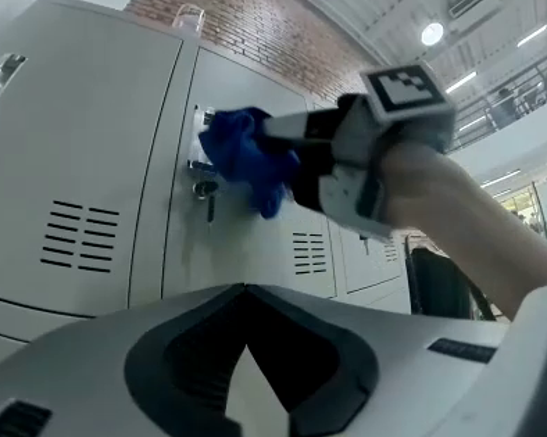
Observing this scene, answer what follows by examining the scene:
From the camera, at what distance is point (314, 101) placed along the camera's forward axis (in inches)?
17.94

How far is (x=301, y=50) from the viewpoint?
1.456 metres

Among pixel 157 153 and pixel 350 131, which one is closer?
pixel 350 131

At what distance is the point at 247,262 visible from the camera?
254 millimetres

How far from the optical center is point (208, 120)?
26.1 cm

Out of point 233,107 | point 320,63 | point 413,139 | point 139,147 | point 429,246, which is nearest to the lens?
point 413,139

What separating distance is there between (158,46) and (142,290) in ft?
1.137

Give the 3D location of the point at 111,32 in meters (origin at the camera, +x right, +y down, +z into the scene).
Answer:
(-0.240, -0.270, 0.179)

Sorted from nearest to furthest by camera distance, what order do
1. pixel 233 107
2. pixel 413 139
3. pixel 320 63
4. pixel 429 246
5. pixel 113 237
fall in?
pixel 413 139 < pixel 113 237 < pixel 233 107 < pixel 429 246 < pixel 320 63

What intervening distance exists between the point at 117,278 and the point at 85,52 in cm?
29.4

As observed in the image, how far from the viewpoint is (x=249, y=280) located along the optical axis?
0.821 feet

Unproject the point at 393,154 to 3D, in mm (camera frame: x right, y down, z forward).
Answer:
(93, -46, 147)

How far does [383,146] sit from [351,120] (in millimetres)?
32

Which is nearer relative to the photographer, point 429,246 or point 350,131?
point 350,131

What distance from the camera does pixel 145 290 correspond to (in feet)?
0.585

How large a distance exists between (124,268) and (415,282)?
1.487 metres

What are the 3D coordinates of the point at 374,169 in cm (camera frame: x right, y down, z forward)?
(8.0, -3.6, 15.6)

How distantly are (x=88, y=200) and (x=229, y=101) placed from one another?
246 millimetres

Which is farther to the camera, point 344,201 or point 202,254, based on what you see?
point 202,254

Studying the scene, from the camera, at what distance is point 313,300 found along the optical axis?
0.099 meters

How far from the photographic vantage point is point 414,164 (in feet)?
0.467

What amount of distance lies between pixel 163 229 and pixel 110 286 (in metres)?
0.075

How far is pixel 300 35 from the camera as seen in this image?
1567 millimetres
